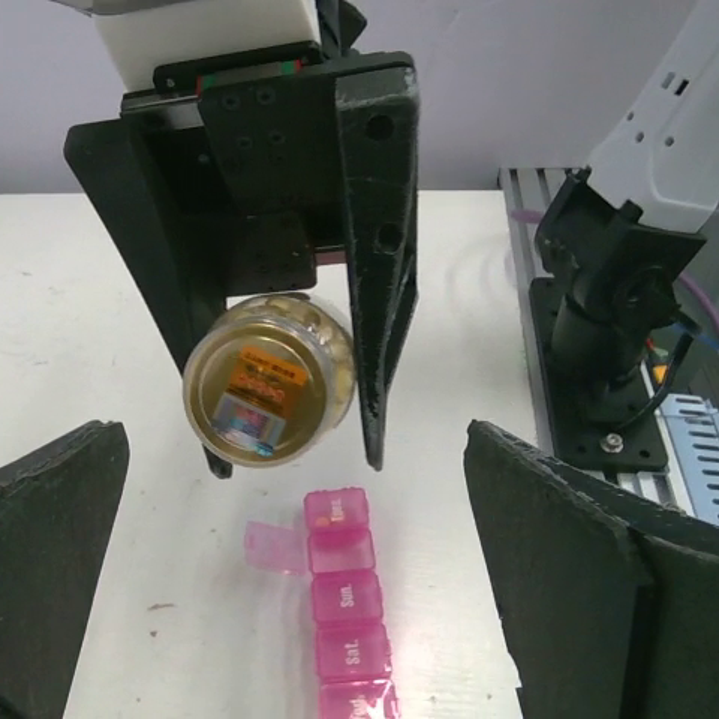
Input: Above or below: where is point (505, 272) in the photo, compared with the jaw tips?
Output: above
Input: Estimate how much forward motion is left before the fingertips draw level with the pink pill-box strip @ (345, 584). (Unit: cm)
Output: about 3.5 cm
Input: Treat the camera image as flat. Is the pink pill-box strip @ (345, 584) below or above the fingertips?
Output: below
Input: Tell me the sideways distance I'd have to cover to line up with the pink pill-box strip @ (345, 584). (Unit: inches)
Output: 1.2 in to the right
